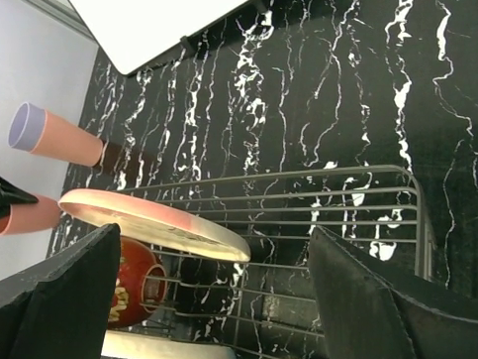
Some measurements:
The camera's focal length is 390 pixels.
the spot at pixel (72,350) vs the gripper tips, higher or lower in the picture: lower
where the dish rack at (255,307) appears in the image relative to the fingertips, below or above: below
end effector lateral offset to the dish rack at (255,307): 5 cm to the right
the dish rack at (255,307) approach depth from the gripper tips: 9 cm
